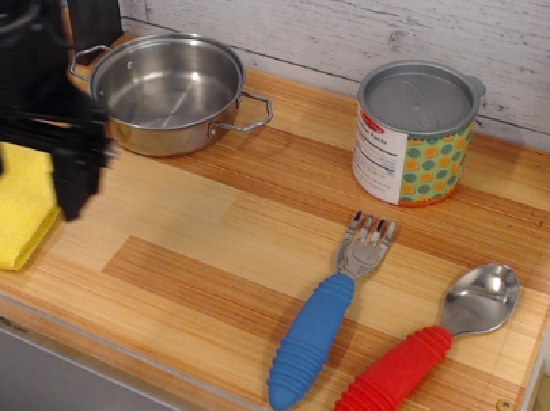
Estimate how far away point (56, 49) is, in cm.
39.0
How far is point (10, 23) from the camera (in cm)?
34.5
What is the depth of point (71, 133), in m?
0.382
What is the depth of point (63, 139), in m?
0.383
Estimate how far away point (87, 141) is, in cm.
38.8
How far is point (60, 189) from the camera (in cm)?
39.8
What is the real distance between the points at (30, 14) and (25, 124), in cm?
6.5
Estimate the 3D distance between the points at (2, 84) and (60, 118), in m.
0.029
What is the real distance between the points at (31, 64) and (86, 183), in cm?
7.3
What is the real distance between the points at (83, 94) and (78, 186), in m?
0.044
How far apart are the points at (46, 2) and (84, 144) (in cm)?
6.6
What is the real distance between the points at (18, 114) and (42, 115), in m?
0.012
